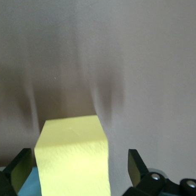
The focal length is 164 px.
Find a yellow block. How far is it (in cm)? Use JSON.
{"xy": [72, 155], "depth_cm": 12.7}
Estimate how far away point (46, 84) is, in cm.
17.9
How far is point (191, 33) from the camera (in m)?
0.18
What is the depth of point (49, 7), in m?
0.16
